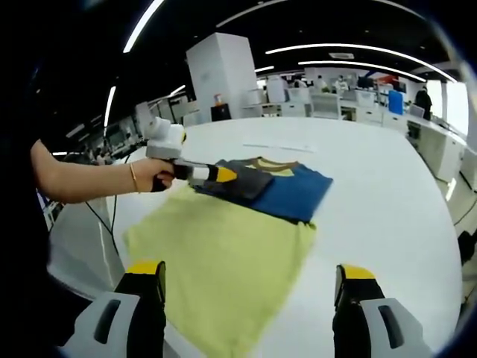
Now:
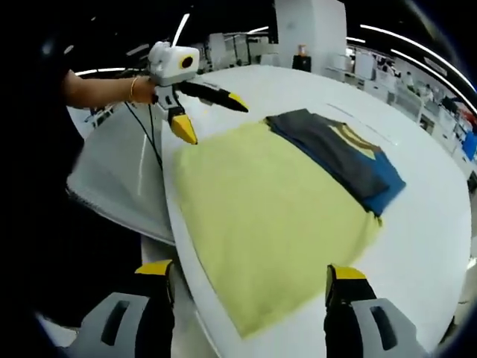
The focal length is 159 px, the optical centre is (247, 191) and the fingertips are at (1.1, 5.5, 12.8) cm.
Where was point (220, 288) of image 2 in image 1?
[188, 333]
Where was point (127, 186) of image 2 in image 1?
[95, 271]
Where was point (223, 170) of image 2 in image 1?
[163, 240]
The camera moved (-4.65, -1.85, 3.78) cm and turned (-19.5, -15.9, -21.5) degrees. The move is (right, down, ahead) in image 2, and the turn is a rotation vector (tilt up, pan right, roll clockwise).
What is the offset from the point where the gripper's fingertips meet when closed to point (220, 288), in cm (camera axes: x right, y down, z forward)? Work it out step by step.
In image 1: (188, 333)
Lens distortion: too large to triangulate
Depth by eye ~ 15.4 cm
Right of the camera ~ -3.0 cm
Down from the camera ~ 10.9 cm
From the fingertips = (right, down, depth) - fingertips = (-3.0, 10.9, 15.4) - (1.1, 5.5, 12.8) = (-4.1, 5.4, 2.6) cm
Is that point where the fingertips would close? no
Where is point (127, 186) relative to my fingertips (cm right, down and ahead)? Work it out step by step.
In image 1: (95, 271)
Lens distortion: too large to triangulate
Depth by eye ~ 21.2 cm
Right of the camera ~ -20.4 cm
Down from the camera ~ -1.0 cm
From the fingertips = (right, down, depth) - fingertips = (-20.4, -1.0, 21.2) - (1.1, 5.5, 12.8) = (-21.5, -6.5, 8.4) cm
Is that point where the fingertips would close? no
